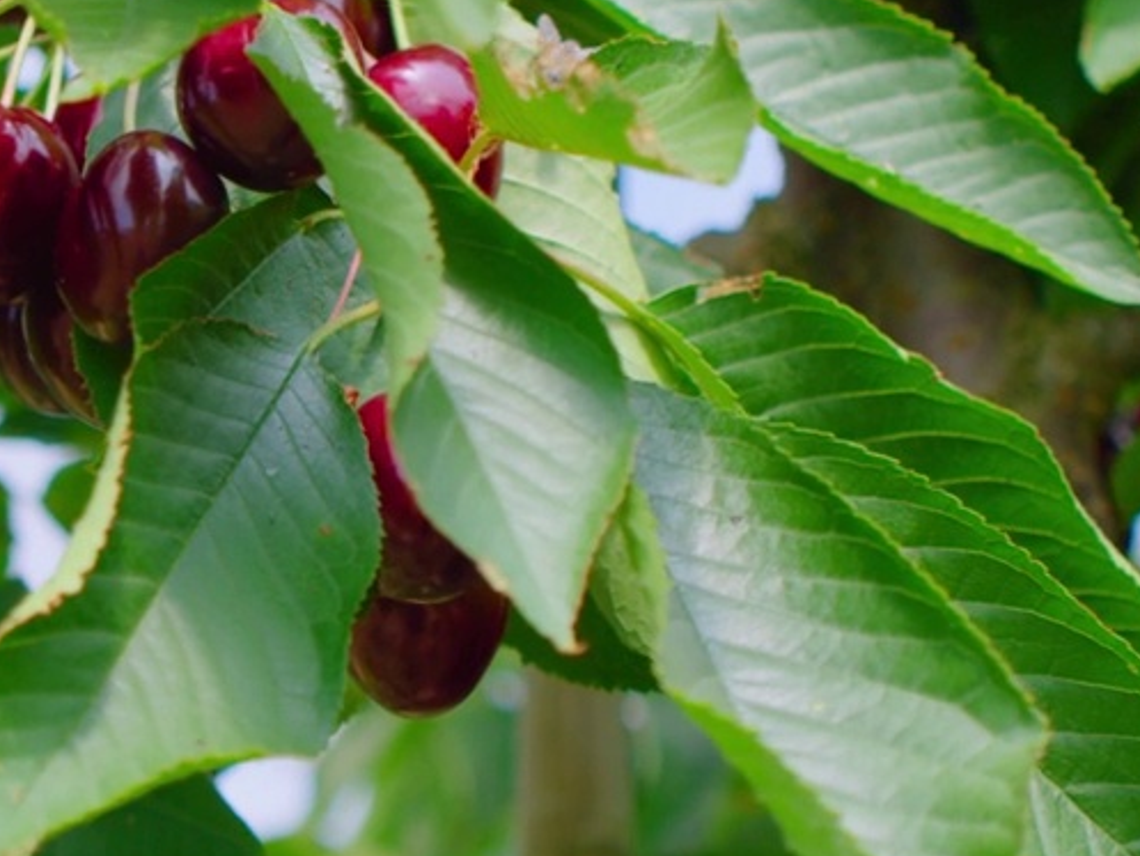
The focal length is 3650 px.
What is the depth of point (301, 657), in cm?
40.9
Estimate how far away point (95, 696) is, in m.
0.399
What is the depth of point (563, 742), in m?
0.812
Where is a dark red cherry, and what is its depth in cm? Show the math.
Position in the image: (131, 226)
Opposite edges: (74, 315), (180, 143)
Apparent size = sqrt((180 - 74)**2 + (315 - 143)**2) = 202 px
True size ~ 2.5 cm
Depth = focal length * true size / apparent size = 3650 * 2.5 / 202 = 45.2 cm
